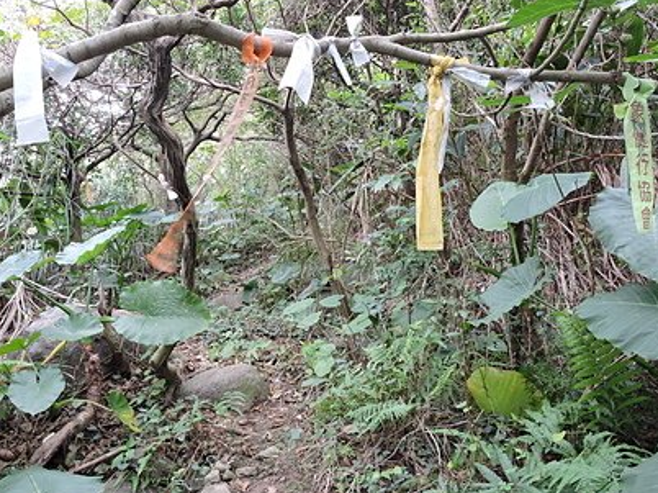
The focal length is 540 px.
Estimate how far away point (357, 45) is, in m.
1.267
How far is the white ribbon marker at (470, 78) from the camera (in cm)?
125.7
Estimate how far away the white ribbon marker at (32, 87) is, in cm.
101.8
